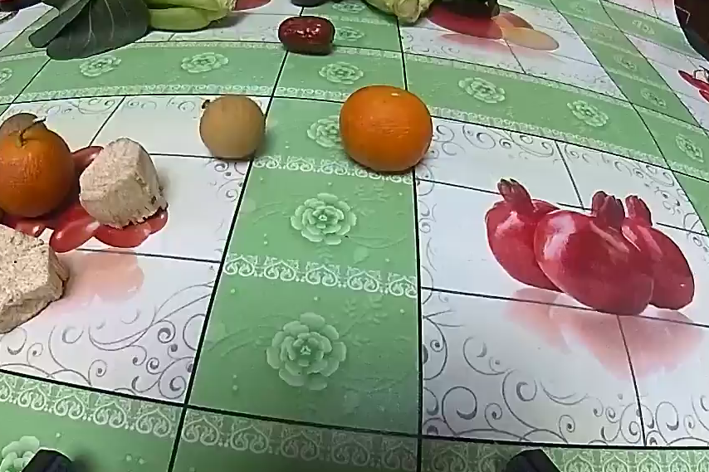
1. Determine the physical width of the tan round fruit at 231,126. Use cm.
2.3 centimetres.
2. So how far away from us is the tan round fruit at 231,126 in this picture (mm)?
164 millimetres.
